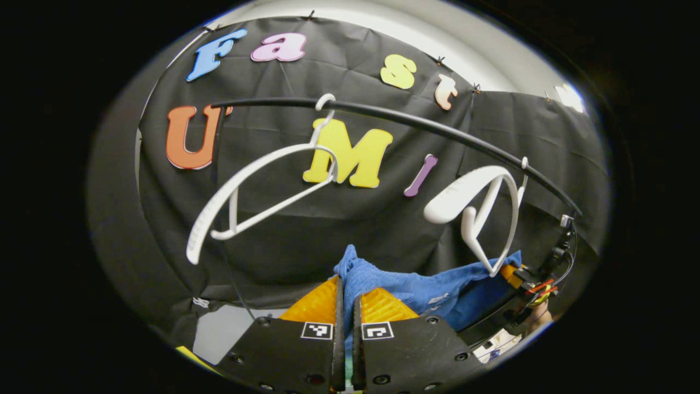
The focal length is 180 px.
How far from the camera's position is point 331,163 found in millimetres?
636

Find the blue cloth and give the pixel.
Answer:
[415,290]

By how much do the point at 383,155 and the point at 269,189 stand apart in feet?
1.550

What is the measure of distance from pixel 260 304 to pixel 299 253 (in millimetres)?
589

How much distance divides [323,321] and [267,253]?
2.453 ft

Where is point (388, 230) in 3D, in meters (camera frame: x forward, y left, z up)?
(0.845, -0.199, -0.166)

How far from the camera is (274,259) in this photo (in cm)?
72.5

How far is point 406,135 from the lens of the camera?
66.9 cm

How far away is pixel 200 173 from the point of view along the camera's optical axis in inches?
18.77

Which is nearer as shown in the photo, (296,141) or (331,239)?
(296,141)

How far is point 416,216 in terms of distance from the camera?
867 mm

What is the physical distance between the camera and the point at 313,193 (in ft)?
2.168

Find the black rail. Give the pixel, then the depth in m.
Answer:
(415, 123), 0.167 m

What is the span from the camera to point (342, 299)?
0.320ft

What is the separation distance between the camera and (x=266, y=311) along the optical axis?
834 millimetres

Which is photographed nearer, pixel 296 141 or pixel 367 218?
pixel 296 141

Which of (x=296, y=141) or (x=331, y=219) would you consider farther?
(x=331, y=219)

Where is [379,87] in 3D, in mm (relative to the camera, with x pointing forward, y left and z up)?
(564, -124, 523)

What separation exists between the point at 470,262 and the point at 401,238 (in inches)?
17.89
